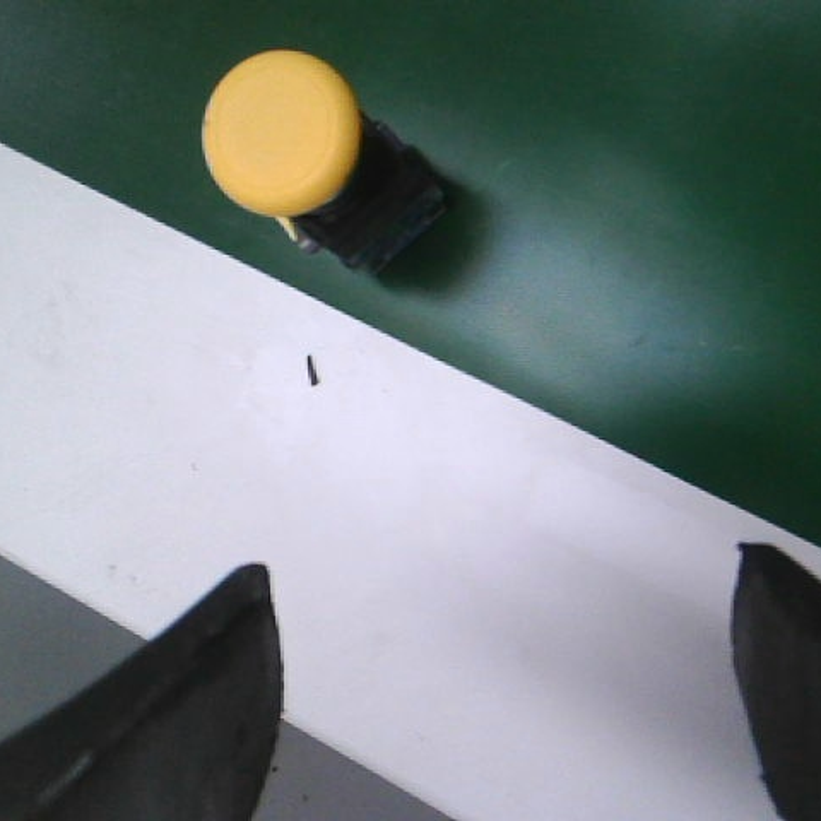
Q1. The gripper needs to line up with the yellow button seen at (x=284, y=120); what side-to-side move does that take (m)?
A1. Maybe 0.051 meters left.

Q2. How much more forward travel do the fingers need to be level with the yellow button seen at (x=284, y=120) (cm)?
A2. Around 9.8 centimeters forward.

